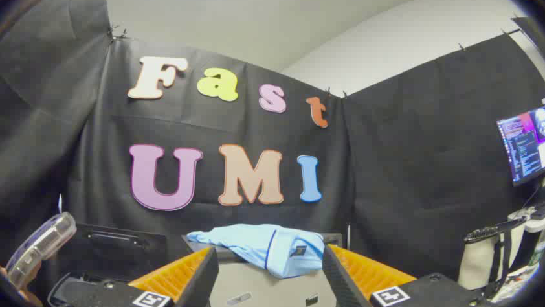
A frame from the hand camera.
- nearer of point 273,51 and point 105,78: Point 105,78
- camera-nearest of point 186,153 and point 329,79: Point 186,153
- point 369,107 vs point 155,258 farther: Point 369,107
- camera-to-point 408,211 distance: 992 mm
